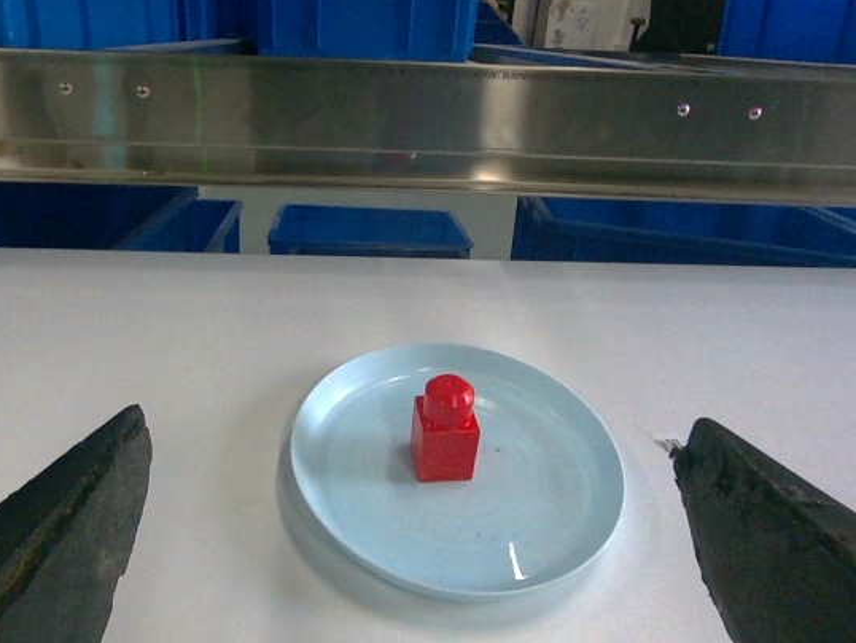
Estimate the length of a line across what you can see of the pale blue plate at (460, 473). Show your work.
Physical span ~ 17.6 cm
Endpoints: (297, 414), (613, 529)
Apparent span = sqrt((613 - 297)**2 + (529 - 414)**2) = 336 px
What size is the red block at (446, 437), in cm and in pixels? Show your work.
Physical span ~ 5.9 cm
Endpoints: (446, 374), (446, 481)
Apparent span = 481 - 374 = 107 px
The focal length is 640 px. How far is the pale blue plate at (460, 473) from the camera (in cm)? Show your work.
Distance = focal length * physical span / apparent span = 640 * 17.6 / 336 = 33.5 cm
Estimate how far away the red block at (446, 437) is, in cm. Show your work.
Distance = focal length * physical span / apparent span = 640 * 5.9 / 107 = 35.3 cm
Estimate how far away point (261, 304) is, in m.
0.510
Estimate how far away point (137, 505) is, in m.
0.095
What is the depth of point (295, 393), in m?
0.418
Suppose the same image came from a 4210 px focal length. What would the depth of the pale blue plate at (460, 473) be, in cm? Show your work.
Distance = focal length * physical span / apparent span = 4210 * 17.6 / 336 = 220.5 cm
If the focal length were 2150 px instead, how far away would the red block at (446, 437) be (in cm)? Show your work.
Distance = focal length * physical span / apparent span = 2150 * 5.9 / 107 = 118.6 cm
